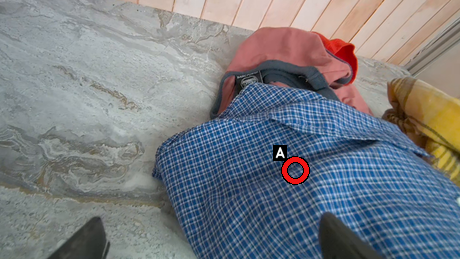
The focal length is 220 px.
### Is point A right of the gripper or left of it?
right

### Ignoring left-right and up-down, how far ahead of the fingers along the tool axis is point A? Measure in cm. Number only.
7.2

